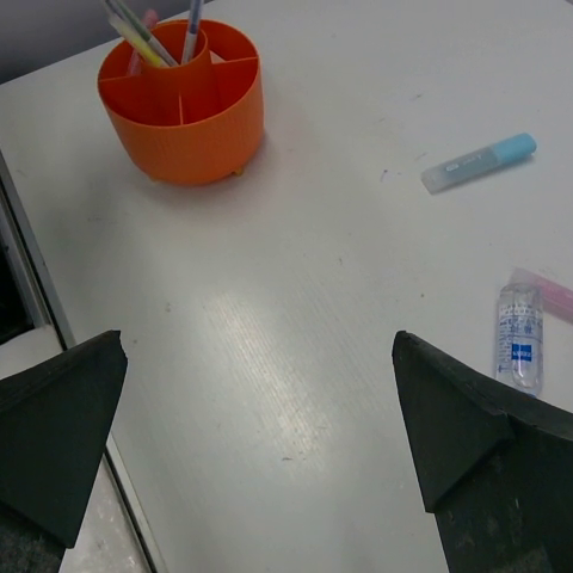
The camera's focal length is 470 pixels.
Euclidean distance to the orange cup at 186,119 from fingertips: 13 in.
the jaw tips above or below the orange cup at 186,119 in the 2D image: Below.
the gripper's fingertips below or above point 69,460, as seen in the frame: Above.
